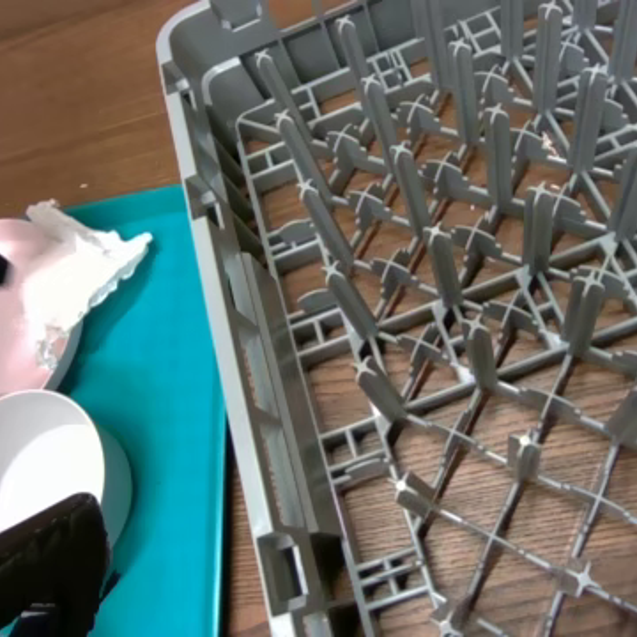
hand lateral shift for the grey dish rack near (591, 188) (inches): right by 5.0
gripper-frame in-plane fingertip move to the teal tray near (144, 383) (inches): left by 6.1, down by 4.9
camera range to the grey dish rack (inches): 13.6
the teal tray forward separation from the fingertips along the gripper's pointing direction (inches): 9.9
